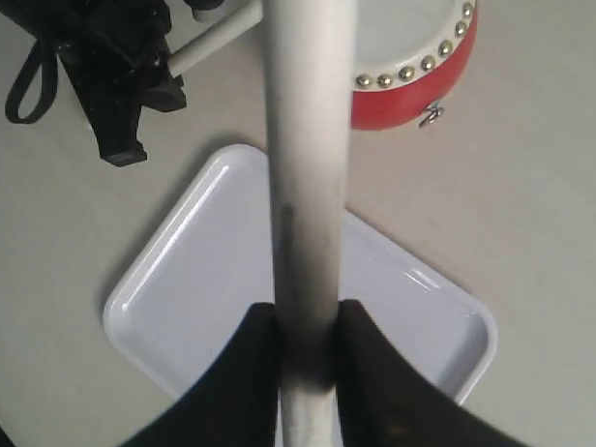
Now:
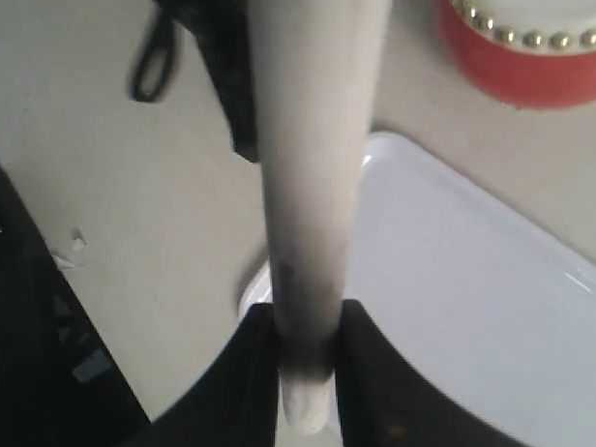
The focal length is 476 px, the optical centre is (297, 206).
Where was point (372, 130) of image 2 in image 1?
[226, 143]
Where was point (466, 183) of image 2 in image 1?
hidden
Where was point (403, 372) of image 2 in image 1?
on the gripper
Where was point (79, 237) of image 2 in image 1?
out of view
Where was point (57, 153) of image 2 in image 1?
out of view
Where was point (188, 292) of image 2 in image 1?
[46, 304]
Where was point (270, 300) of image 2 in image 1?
[134, 306]
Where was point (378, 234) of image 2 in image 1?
[236, 236]
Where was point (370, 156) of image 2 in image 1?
[227, 166]
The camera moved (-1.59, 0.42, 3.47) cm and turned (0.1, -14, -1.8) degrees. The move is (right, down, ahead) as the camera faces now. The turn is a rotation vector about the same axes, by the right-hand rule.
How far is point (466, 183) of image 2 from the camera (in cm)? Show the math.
Match in image 1: hidden, so can't triangulate
Depth by eye ~ 33.2 cm
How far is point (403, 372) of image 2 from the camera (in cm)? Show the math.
Match in image 1: it moves with the camera, so can't triangulate
Depth by eye ~ 8.4 cm
